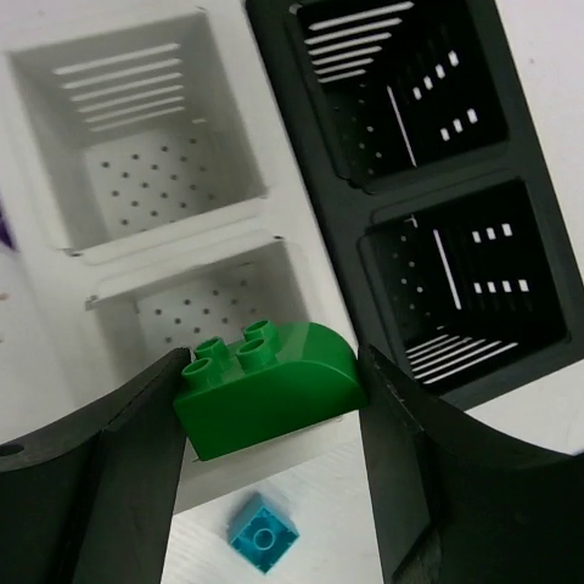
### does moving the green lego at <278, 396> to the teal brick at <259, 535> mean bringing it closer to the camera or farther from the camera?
farther

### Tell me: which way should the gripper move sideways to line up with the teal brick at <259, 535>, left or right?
left

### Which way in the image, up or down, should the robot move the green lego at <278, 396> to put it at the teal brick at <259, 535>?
down

